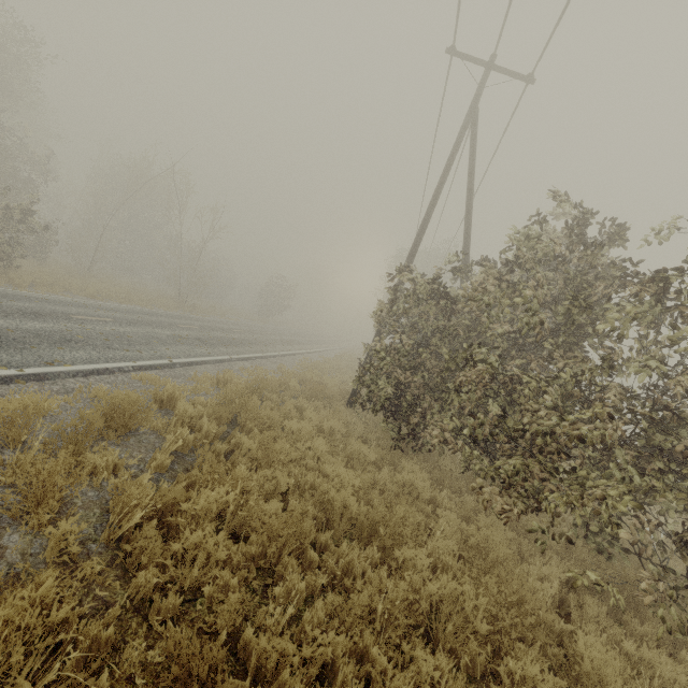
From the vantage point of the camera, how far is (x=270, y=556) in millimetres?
3736

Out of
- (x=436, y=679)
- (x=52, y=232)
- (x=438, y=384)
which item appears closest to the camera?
(x=436, y=679)

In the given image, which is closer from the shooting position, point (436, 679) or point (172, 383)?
point (436, 679)

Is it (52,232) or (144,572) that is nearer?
(144,572)

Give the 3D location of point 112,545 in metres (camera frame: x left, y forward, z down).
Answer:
(2.20, 3.26, 1.91)

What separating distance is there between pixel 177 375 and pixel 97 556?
6.18m

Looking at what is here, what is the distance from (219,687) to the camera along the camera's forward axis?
211cm

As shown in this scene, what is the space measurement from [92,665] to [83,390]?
500 centimetres

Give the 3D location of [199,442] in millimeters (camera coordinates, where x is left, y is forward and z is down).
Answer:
(2325, 5531, 1582)

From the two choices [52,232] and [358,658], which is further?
[52,232]

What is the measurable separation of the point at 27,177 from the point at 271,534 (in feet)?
94.0

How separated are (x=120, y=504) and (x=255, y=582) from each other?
1516 millimetres

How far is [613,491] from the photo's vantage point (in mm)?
4047

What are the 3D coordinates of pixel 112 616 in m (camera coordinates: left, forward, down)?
(1.72, 2.55, 2.02)

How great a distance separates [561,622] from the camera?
13.2 ft

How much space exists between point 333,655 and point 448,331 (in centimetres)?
558

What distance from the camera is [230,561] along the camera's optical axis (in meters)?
3.61

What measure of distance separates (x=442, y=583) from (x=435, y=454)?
525cm

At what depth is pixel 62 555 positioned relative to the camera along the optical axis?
9.80 ft

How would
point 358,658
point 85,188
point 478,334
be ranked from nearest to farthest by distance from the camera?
point 358,658 < point 478,334 < point 85,188

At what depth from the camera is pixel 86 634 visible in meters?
2.35
